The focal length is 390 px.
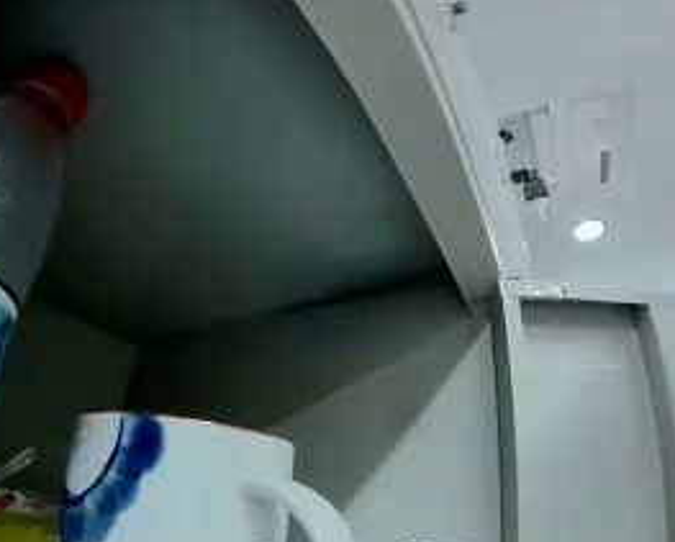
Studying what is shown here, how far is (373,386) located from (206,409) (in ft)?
0.517

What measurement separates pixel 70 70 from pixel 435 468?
0.262 m

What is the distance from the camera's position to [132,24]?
13.6 cm

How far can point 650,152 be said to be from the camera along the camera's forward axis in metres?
4.250

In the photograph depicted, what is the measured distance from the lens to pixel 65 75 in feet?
0.460

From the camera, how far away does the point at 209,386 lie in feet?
1.045

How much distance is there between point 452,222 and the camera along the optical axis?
0.590 ft

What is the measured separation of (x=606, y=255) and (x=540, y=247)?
1259 millimetres

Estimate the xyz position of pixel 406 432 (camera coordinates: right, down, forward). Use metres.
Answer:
(0.041, 0.094, 0.211)

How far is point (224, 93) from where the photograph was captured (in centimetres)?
16.4

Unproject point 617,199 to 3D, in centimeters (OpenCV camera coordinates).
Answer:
(396.5, -119.2, 497.7)

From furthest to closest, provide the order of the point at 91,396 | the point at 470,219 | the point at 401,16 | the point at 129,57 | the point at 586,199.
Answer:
the point at 586,199
the point at 91,396
the point at 470,219
the point at 129,57
the point at 401,16

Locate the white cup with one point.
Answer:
(155, 507)

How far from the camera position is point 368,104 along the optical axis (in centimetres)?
13.3

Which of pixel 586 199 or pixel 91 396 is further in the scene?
pixel 586 199

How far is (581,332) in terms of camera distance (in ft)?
0.690

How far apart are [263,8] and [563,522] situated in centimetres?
26.3

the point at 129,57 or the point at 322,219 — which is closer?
the point at 129,57
